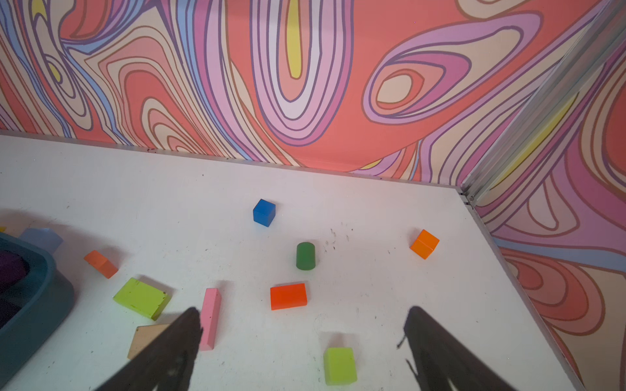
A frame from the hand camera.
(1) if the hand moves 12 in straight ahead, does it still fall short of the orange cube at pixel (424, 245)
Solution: no
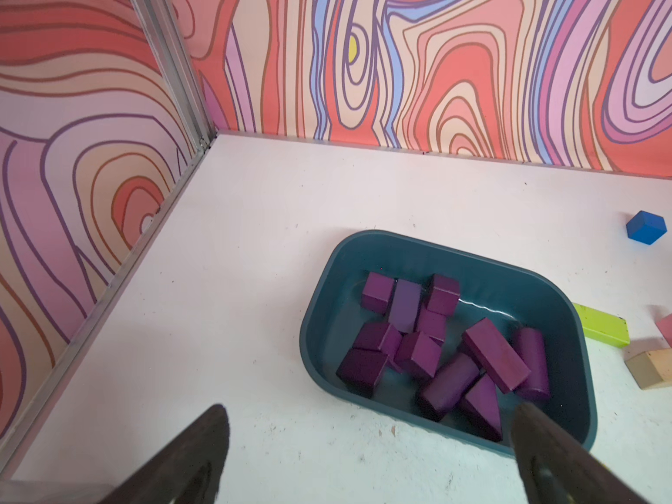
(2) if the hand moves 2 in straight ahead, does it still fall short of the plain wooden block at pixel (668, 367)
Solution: yes
